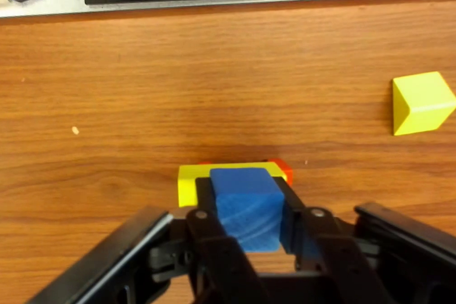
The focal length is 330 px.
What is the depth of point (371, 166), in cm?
24.0
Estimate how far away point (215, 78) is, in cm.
22.8
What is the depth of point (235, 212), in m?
0.152
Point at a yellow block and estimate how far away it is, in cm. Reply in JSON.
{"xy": [425, 102], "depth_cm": 20.8}
